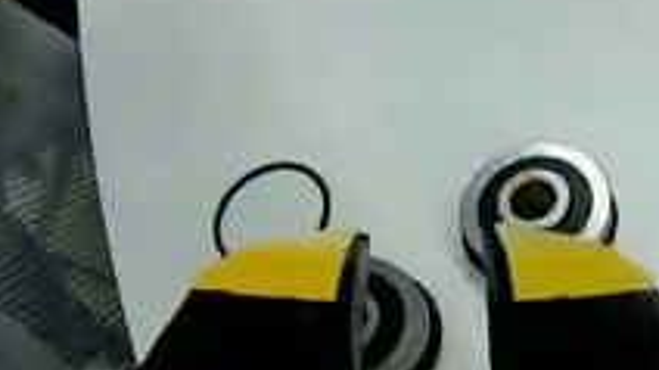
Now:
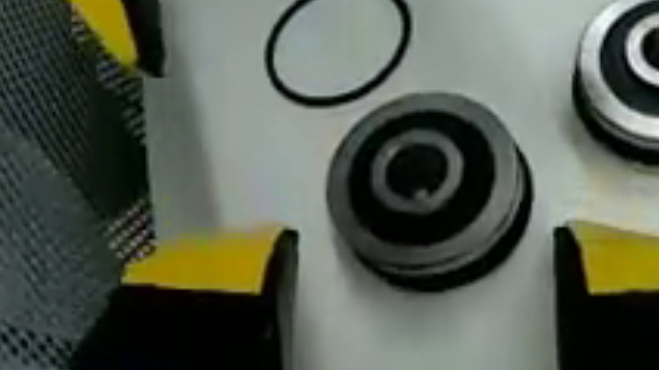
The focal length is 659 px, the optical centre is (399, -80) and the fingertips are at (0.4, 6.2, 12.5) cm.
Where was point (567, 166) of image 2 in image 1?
[465, 297]
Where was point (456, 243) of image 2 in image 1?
[381, 368]
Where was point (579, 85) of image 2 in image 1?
[466, 235]
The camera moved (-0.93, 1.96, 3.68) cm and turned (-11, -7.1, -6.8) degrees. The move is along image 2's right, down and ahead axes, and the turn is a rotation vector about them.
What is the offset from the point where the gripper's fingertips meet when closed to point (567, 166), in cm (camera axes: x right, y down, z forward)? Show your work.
Same point in image 1: (465, 297)
Lens distortion: too large to triangulate
Depth by eye ≈ 13.8 cm
Right of the camera ≈ 3.8 cm
Down from the camera ≈ 5.5 cm
From the fingertips = (right, down, depth) - fingertips = (3.8, 5.5, 13.8) - (0.4, 6.2, 12.5) = (3.4, -0.7, 1.3) cm
Between the fingers? maybe
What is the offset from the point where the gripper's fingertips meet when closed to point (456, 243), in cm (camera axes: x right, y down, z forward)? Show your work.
Same point in image 1: (381, 368)
Lens distortion: too large to triangulate
Depth by eye ≈ 11.7 cm
Right of the camera ≈ 1.1 cm
Down from the camera ≈ 6.3 cm
From the fingertips = (right, down, depth) - fingertips = (1.1, 6.3, 11.7) - (0.4, 6.2, 12.5) = (0.7, 0.1, -0.8) cm
Between the fingers? yes
